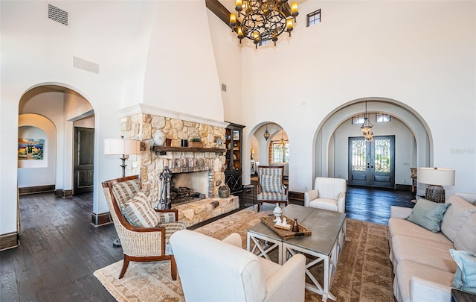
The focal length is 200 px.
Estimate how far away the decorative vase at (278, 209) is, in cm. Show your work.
Edge pixels: (276, 202), (279, 217)
True span ≈ 19.5 cm
Apparent span = √((279 - 276)² + (217 - 202)²) = 15 px
Distance from the camera = focal length × true span / apparent span = 200 × 19.5 / 15 = 260.0 cm
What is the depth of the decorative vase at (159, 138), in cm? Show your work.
Edge pixels: (159, 129), (159, 146)
True span ≈ 32.2 cm
Apparent span = 146 - 129 = 17 px
Distance from the camera = focal length × true span / apparent span = 200 × 32.2 / 17 = 378.8 cm
